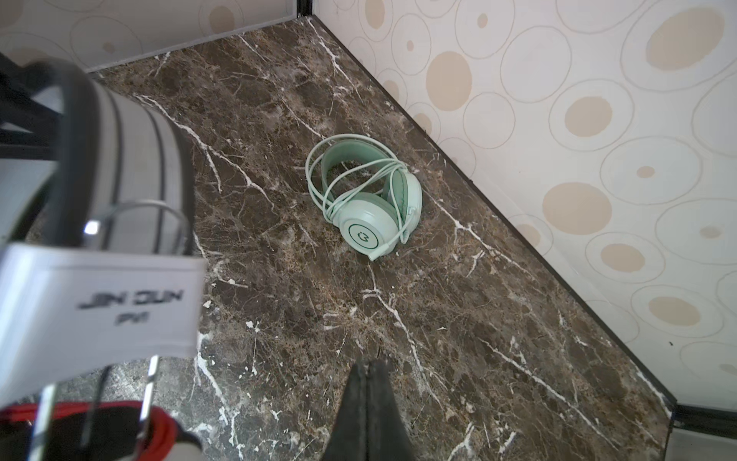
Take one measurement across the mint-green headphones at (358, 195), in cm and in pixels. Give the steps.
Physical size: about 15.3 cm
Opposite edges: (330, 222), (397, 159)
Size in the image = sqrt((397 - 330)^2 + (222 - 159)^2) = 92 px
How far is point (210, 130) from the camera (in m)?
0.460
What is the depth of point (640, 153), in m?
0.376
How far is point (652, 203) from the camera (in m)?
0.395
